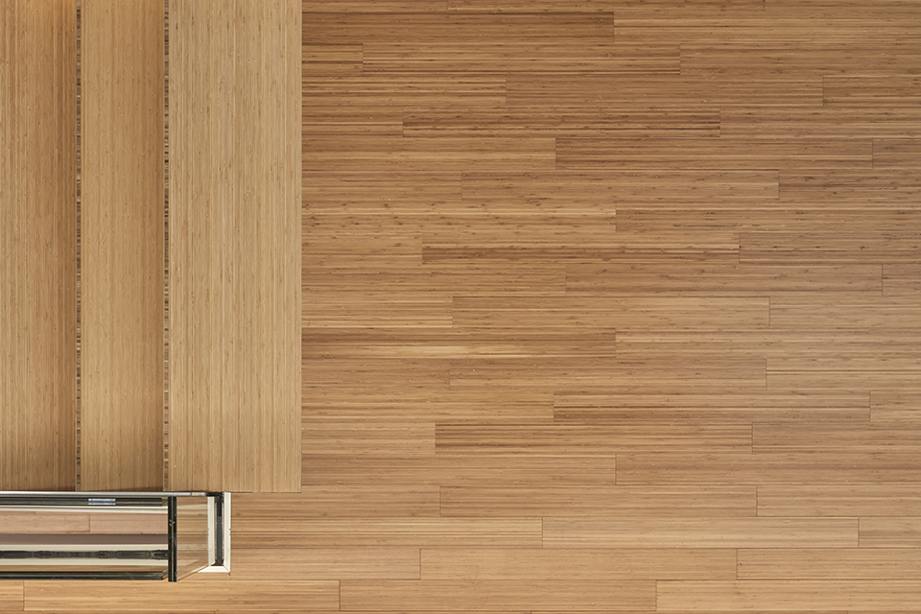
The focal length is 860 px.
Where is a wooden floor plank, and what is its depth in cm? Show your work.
Pixel: (712, 154)
Edge pixels: (556, 152), (870, 154)
Apparent span = sqrt((870 - 556)**2 + (154 - 152)**2) = 314 px
Physical span ~ 96.0 cm
Distance from the camera = focal length * physical span / apparent span = 860 * 96.0 / 314 = 262.9 cm
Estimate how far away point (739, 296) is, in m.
2.643
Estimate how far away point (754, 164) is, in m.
2.644
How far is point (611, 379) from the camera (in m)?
2.643
